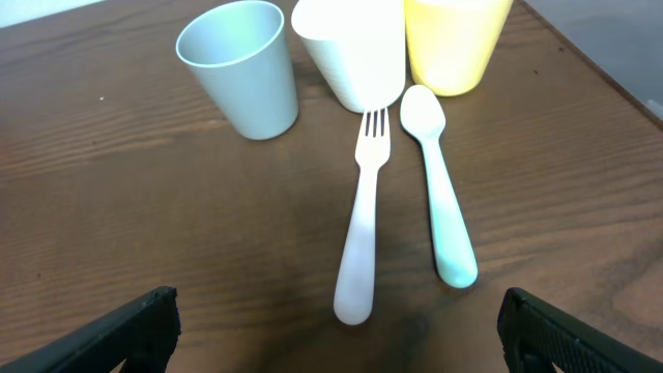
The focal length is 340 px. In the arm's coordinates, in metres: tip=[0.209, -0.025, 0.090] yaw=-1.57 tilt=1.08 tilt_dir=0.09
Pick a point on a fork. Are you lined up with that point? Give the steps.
Fork: pixel (355, 283)
Where the gripper would land if lowered straight down: (359, 361)
Offset right in the image ≈ -0.001 m
Offset up in the image ≈ 0.039 m
Image right, in the arm's axes = (cos(yaw), sin(yaw)) = (cos(-1.57), sin(-1.57)) = (0.001, -1.000)
Image up, in the arm's axes = (-sin(yaw), cos(yaw)) = (1.000, 0.001)
Move = offset right × image right + offset up × image up = -0.001 × (0.001, -1.000) + 0.039 × (1.000, 0.001) = (0.039, 0.001) m
New position = tip + move = (0.209, -0.025) + (0.039, 0.001) = (0.248, -0.024) m
Length of the move = √(0.039² + 0.001²) = 0.039 m
Lined up (within 0.02 m)? 0.039 ≥ 0.02, so no
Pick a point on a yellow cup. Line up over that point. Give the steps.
Yellow cup: pixel (452, 26)
Where the gripper would land if lowered straight down: (359, 361)
Offset right in the image ≈ 0.072 m
Offset up in the image ≈ 0.184 m
Image right, in the arm's axes = (cos(yaw), sin(yaw)) = (cos(-1.57), sin(-1.57)) = (0.001, -1.000)
Image up, in the arm's axes = (-sin(yaw), cos(yaw)) = (1.000, 0.001)
Move = offset right × image right + offset up × image up = 0.072 × (0.001, -1.000) + 0.184 × (1.000, 0.001) = (0.184, -0.072) m
New position = tip + move = (0.209, -0.025) + (0.184, -0.072) = (0.393, -0.097) m
Length of the move = √(0.184² + (-0.072)²) = 0.198 m
Lined up before moving (within 0.02 m)? 0.198 ≥ 0.02, so no
